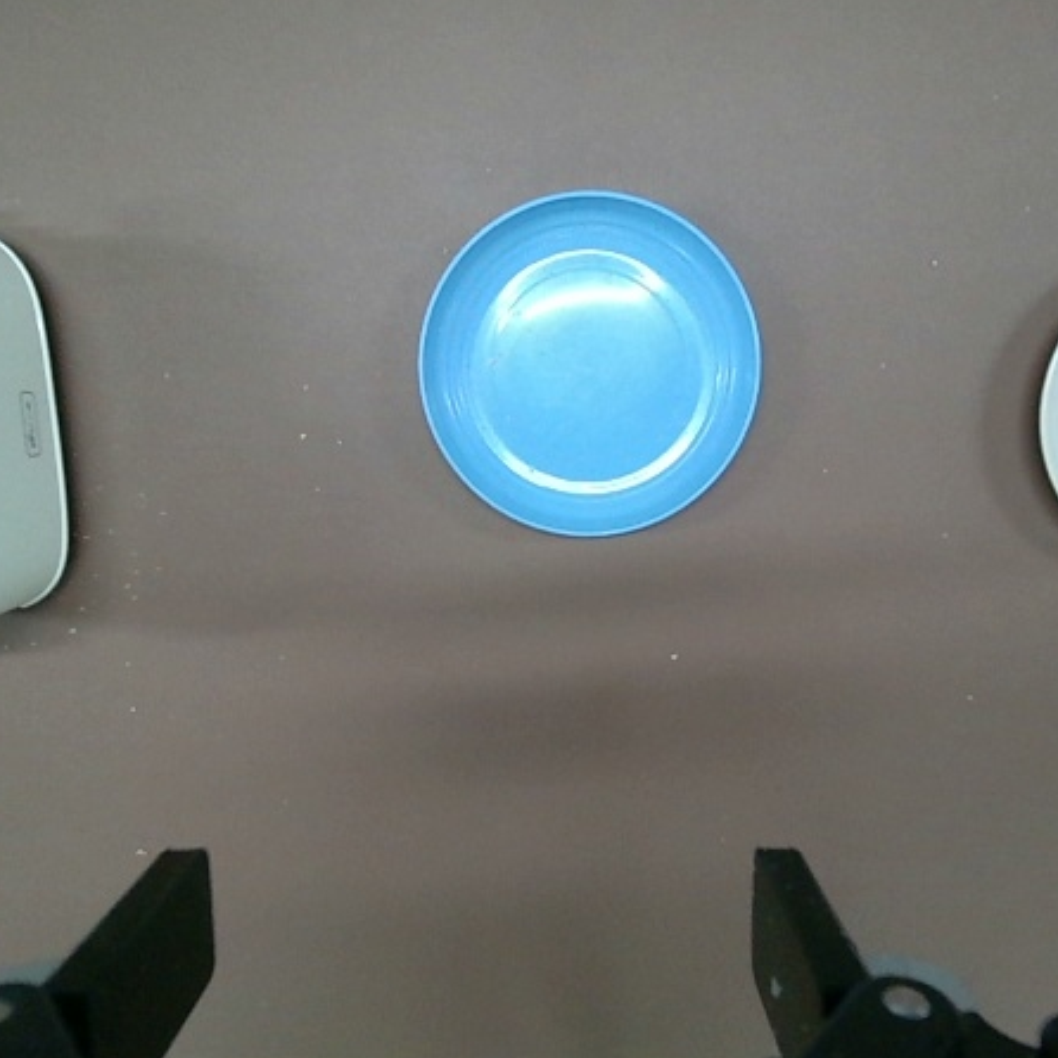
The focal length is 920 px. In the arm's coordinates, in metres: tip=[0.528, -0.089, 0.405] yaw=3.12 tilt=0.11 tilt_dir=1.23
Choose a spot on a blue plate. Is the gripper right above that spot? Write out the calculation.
Blue plate: pixel (591, 361)
Where the gripper would land: (549, 497)
Gap right in the picture ≈ 0.026 m
Gap up in the picture ≈ 0.081 m
Picture right, in the arm's axes = (cos(yaw), sin(yaw)) = (cos(3.12), sin(3.12)) = (-1.000, 0.022)
Picture up, in the arm's axes = (-sin(yaw), cos(yaw)) = (-0.022, -1.000)
Move = gap right × picture right + gap up × picture up = 0.026 × (-1.000, 0.022) + 0.081 × (-0.022, -1.000) = (-0.028, -0.080) m
Target = tip + move = (0.528, -0.089) + (-0.028, -0.080) = (0.500, -0.169) m
Length of the move = √((-0.028)² + (-0.080)²) = 0.085 m
Lined up (within 0.02 m)? 0.085 ≥ 0.02, so no
